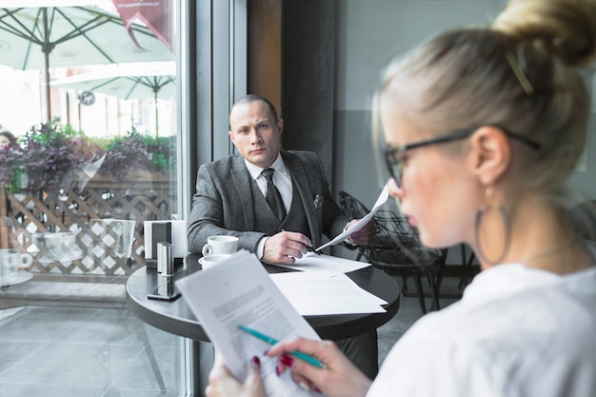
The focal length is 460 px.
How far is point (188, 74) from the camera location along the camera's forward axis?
2.12m

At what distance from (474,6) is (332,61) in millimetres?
1489

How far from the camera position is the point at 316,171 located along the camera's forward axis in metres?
2.11

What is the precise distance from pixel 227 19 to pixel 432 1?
2635 mm

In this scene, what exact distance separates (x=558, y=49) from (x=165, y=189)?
181cm

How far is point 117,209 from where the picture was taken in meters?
1.74

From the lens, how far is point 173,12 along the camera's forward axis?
2.10 m

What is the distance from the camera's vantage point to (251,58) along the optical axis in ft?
9.89

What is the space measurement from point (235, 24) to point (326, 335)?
7.62 feet

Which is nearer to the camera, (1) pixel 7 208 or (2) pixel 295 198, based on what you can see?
(1) pixel 7 208

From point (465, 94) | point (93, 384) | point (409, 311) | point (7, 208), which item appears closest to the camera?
point (465, 94)

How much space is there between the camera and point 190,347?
221cm

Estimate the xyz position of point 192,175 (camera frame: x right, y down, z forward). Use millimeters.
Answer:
(-501, -109, 2199)

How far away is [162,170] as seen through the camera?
2072mm

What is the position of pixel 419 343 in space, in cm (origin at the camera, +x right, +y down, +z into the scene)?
(13, 16, 50)

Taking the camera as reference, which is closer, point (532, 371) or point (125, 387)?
point (532, 371)

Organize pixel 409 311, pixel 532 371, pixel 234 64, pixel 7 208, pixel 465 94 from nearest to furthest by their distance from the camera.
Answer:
pixel 532 371 < pixel 465 94 < pixel 7 208 < pixel 234 64 < pixel 409 311

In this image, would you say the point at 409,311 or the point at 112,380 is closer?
the point at 112,380

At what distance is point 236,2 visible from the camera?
2801 millimetres

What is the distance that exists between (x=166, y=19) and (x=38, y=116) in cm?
99

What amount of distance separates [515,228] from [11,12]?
1.25 meters

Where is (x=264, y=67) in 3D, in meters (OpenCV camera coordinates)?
(-0.22, -0.87, 3.05)

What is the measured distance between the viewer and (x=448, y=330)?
1.59ft
